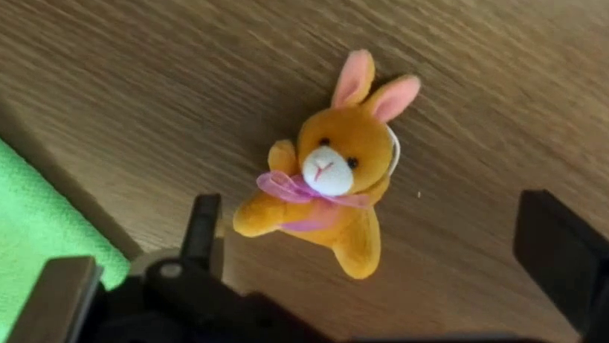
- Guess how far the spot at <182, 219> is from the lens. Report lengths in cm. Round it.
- Approx. 24 cm.
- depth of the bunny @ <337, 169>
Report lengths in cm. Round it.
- Approx. 20 cm.
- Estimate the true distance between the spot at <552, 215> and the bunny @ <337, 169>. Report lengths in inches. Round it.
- Approx. 3 in.
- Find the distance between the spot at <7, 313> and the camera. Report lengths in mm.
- Approx. 242 mm.
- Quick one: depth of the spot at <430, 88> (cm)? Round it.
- Approx. 23 cm.
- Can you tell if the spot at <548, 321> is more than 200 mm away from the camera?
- Yep.
